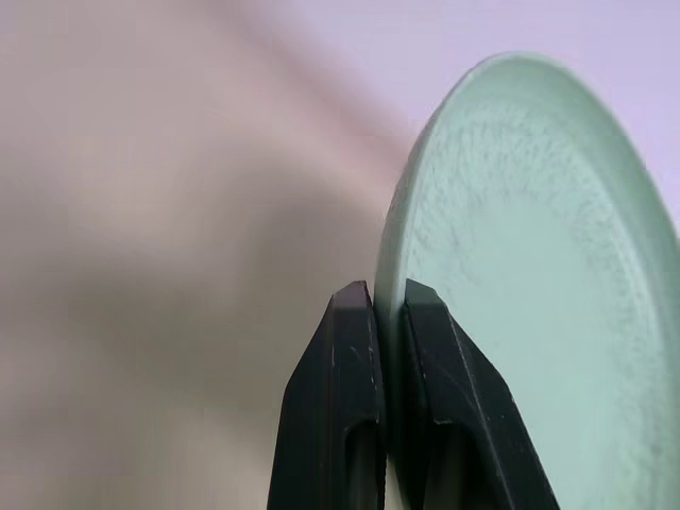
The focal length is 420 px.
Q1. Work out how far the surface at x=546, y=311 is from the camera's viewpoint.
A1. 6.1 inches

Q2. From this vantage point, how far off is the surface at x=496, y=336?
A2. 5.3 inches

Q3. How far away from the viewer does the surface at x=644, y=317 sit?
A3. 7.9 inches

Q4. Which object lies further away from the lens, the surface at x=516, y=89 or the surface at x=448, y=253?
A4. the surface at x=516, y=89

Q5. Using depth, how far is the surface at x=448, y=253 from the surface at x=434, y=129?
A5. 1.5 inches

